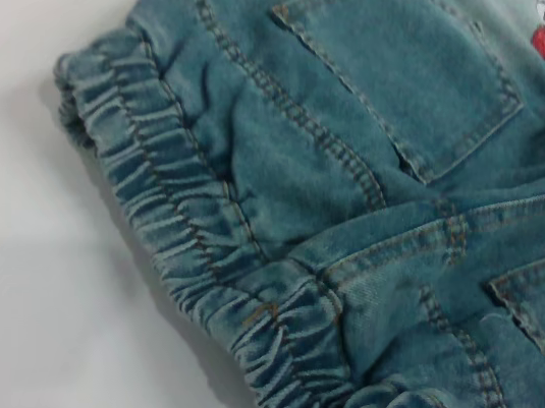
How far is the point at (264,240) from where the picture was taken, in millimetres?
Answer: Its depth is about 284 mm.
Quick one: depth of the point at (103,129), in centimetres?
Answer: It's about 27.5 cm away.
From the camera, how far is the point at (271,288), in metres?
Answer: I'd say 0.260 m.
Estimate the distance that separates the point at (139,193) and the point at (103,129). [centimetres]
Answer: That's roughly 3.2 cm.
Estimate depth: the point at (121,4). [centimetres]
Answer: Somewhere near 32.0 cm.
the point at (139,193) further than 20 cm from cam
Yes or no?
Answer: yes
